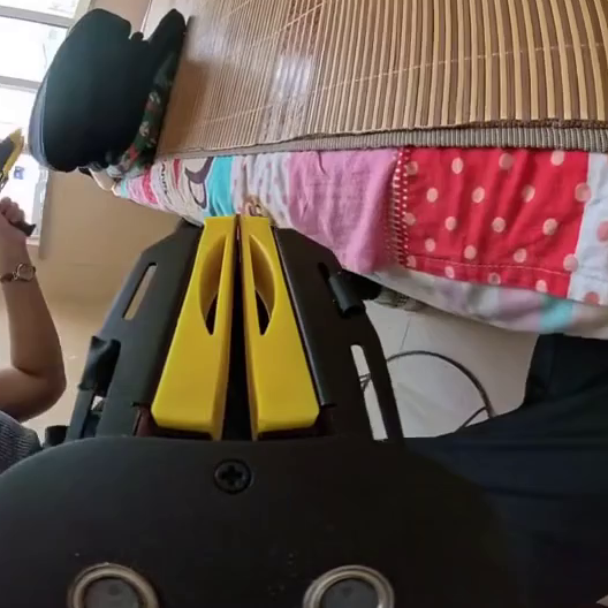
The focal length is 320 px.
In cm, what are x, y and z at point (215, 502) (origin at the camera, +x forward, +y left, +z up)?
(4.8, 1.3, -3.4)

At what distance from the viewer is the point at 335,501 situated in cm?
5.2

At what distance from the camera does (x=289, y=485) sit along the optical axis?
0.052 metres

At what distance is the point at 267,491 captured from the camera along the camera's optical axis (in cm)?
5.1

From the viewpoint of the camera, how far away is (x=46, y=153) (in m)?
0.540

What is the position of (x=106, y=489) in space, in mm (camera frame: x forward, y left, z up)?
(44, 30, -34)

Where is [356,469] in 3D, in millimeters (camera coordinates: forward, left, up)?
(56, -10, -30)

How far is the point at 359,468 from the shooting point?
0.056 m

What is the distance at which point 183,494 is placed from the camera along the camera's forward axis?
0.156ft

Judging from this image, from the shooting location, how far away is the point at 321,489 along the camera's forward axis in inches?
2.08

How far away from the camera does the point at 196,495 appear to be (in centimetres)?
4.8

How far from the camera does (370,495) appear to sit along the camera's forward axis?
53mm
